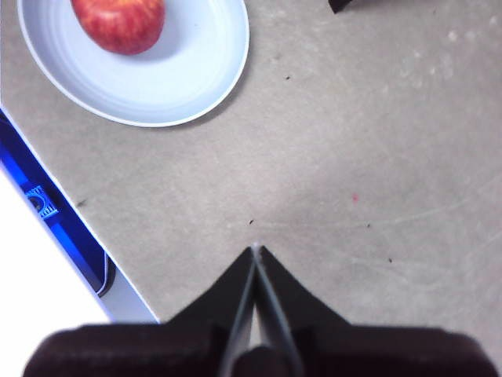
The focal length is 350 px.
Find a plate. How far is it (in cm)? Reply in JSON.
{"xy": [184, 71], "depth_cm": 35.6}
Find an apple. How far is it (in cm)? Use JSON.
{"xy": [119, 23], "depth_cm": 27.7}
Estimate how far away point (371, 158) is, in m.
0.432
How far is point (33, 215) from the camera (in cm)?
33.4
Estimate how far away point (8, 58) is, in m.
0.305
